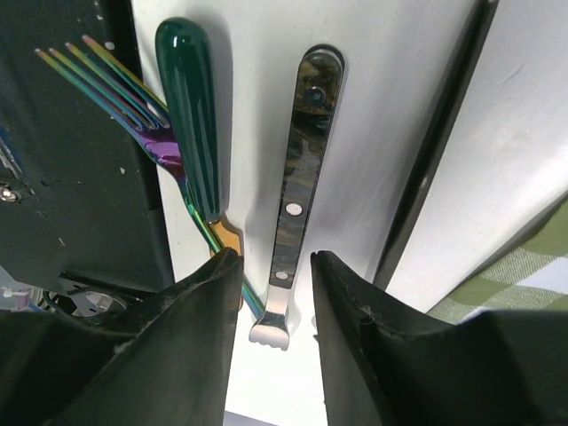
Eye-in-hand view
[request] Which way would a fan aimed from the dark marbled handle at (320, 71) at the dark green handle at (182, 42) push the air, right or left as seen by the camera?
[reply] Left.
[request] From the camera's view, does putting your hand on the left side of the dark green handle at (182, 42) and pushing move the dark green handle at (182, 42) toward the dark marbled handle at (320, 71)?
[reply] Yes.
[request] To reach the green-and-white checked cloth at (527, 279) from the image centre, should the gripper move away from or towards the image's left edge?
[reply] Away from.
